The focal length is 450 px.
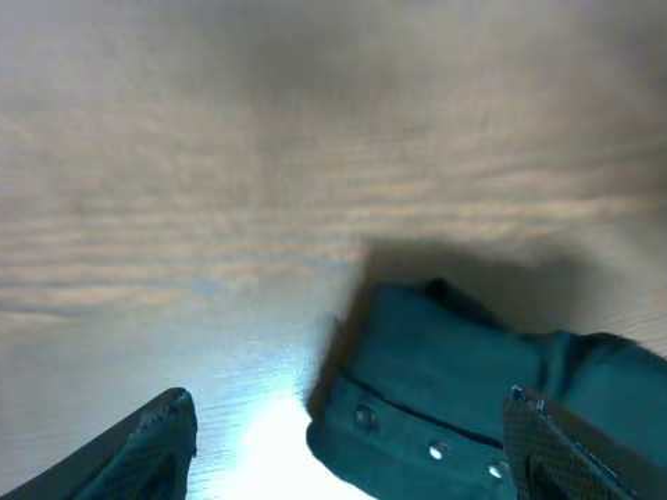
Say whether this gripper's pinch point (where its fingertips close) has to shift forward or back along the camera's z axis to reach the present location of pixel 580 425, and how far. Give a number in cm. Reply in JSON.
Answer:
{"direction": "back", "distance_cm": 2.0}

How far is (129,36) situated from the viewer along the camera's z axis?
325 millimetres

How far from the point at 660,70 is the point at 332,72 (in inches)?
11.22

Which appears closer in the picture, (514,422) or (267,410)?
(514,422)

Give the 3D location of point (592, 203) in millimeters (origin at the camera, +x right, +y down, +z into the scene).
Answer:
(213, -38, 362)

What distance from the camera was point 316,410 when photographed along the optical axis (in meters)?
0.329

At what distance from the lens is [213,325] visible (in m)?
0.324

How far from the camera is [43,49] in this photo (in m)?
0.318

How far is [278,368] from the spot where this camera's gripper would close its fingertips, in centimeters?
24.2

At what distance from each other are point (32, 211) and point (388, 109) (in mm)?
263

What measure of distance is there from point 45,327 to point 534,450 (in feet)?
1.072

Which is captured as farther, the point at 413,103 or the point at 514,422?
the point at 413,103

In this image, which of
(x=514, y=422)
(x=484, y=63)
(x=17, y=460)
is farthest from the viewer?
(x=484, y=63)

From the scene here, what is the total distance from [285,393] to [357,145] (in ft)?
0.627

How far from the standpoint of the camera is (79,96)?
1.049ft

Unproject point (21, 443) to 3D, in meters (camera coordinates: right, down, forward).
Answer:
(-0.208, 0.130, 0.306)

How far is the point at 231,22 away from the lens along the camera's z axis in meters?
0.334

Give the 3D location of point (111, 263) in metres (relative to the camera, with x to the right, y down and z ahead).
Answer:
(-0.153, 0.009, 0.317)

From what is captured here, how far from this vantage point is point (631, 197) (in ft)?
1.203

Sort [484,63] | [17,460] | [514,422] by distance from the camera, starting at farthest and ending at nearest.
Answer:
[484,63], [17,460], [514,422]

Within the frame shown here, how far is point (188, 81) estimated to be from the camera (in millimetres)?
329

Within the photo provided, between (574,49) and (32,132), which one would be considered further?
(574,49)

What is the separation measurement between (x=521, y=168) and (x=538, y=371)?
16.9 cm

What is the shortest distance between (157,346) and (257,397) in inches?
3.10

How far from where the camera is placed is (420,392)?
0.873ft

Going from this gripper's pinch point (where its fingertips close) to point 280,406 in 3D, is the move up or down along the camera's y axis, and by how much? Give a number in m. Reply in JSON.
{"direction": "down", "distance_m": 0.079}

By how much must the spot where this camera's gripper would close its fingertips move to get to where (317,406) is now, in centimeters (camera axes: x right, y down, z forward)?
(-1.4, 8.0, 23.4)
